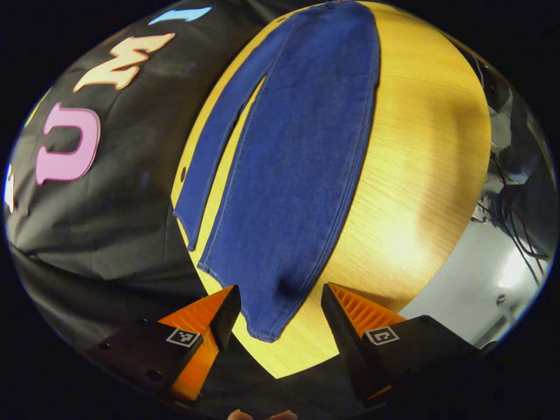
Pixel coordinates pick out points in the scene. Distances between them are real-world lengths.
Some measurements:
The point at 298,131 and the point at 235,267 are 20.1 centimetres apart.
In this image, the depth of the point at 325,163 is roughly 15.2 centimetres.
Looking through the camera, the point at 298,131 is about 17.7 centimetres away.
The actual distance between the point at 303,102 and the point at 175,100 is close to 60.0 centimetres.
The range from the camera to the point at 138,274 is 63.6 centimetres.
Seen from the camera, the point at 175,100 lies at a depth of 48.5 centimetres.
The point at 177,317 lies at roughly 8.0 centimetres from the camera.
From the look of it, the point at 303,102 is 17.5 centimetres from the camera.
